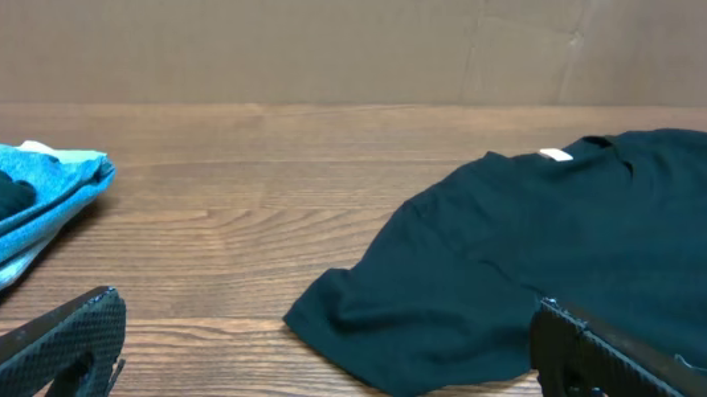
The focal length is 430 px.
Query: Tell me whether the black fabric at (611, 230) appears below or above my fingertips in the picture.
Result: above
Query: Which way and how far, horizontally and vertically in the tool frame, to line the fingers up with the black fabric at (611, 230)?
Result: 251 mm to the right and 153 mm down
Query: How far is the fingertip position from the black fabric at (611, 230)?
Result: around 384 mm
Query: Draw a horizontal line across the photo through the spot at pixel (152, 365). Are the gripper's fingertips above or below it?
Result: above
